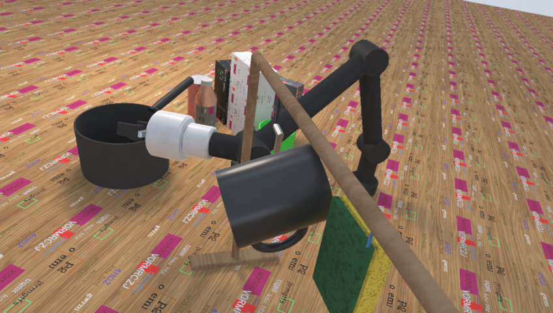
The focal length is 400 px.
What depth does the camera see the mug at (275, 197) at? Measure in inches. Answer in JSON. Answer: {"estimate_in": 13.2}
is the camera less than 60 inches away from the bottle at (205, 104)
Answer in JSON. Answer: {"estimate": true}
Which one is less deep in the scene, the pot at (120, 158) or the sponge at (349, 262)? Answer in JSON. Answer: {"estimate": "sponge"}
